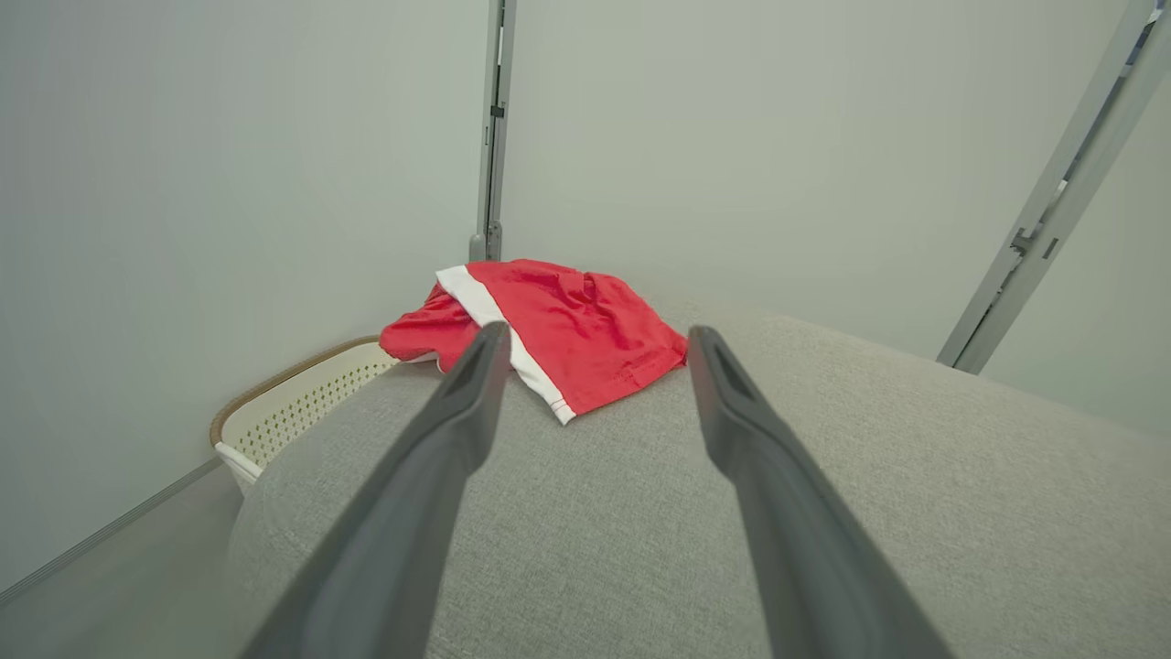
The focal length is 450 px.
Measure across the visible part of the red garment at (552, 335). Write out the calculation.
Real span ≈ 22.8 cm
Edges: (432, 289), (658, 376)
Apparent span = sqrt((658 - 432)^2 + (376 - 289)^2) = 242 px
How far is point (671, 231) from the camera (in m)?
0.93
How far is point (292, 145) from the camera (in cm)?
54.4
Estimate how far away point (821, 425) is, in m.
0.35
